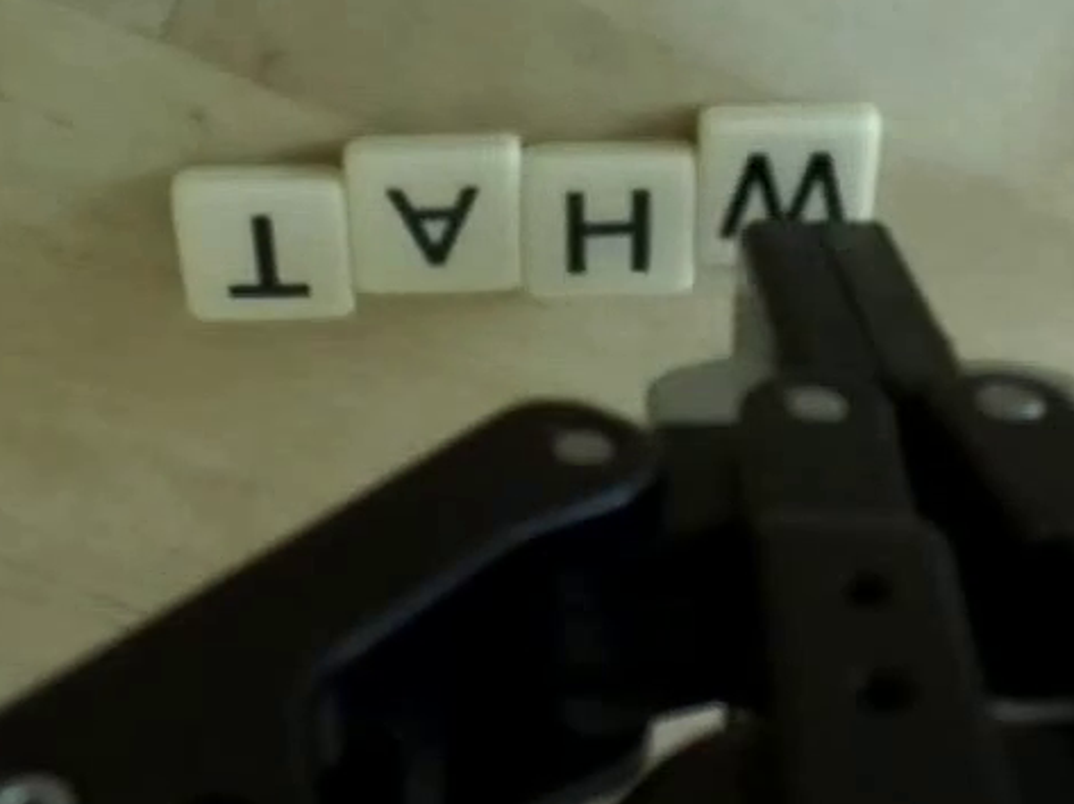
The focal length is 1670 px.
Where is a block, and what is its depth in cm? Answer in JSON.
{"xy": [255, 216], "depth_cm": 17.9}
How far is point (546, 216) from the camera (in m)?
0.180
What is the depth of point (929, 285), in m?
0.190
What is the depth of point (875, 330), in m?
0.141
